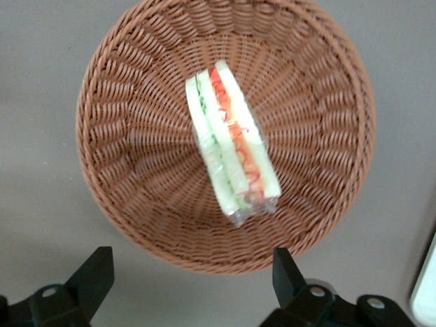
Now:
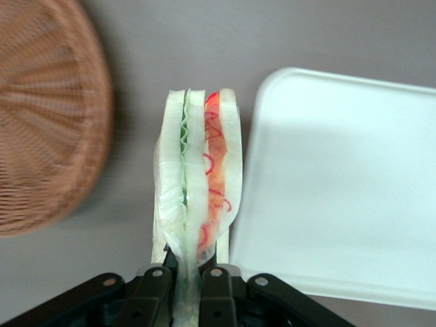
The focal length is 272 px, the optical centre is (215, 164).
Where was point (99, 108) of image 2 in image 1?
[362, 159]
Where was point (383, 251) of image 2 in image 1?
out of view
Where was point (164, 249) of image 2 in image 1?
on the gripper
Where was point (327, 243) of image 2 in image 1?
out of view
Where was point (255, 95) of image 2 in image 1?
out of view
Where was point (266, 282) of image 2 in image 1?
on the gripper
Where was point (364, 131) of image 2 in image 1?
out of view
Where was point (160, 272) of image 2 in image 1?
on the gripper
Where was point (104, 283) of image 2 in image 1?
on the gripper
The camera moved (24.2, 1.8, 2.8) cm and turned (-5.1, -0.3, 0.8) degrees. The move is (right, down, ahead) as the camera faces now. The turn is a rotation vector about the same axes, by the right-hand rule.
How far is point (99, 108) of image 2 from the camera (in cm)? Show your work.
In image 1: (362, 159)
Lens distortion: small
With the camera's turn undone = (362, 159) rotated by (5.1, 0.3, -0.8) degrees = (364, 133)
Shift in x = 364 - 99 = 265 px
Pixels from centre = 364 - 215 = 149 px
Depth = (focal length * move right - pixels from centre * move ahead) / shift = (272 * 24.2 - 149 * 2.8) / 265 = (6582.4 - 417.2) / 265 = 6165.2 / 265 = 23.3 cm
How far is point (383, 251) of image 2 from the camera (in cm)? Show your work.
In image 1: out of view, so can't triangulate
Estimated depth ~ 33.5 cm
